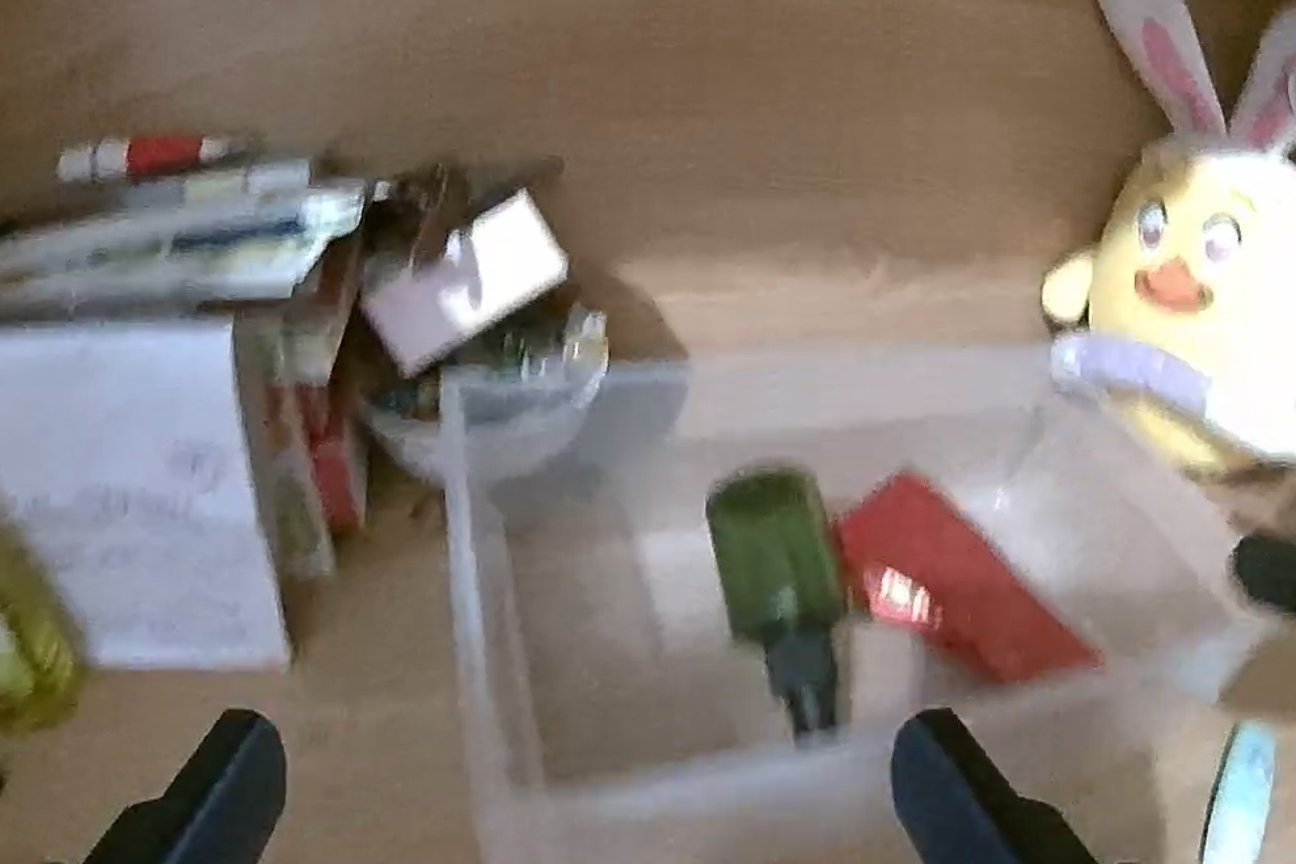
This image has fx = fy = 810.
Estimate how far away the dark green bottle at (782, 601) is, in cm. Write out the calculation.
Real span ≈ 3.8 cm
Opposite edges: (728, 613), (843, 589)
Apparent span = √((843 − 728)² + (613 − 589)²) = 117 px
Depth = focal length × real span ÷ apparent span = 810 × 3.8 ÷ 117 = 26.3 cm
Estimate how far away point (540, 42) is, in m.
0.298
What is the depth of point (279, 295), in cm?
21.4
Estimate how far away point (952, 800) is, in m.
0.088
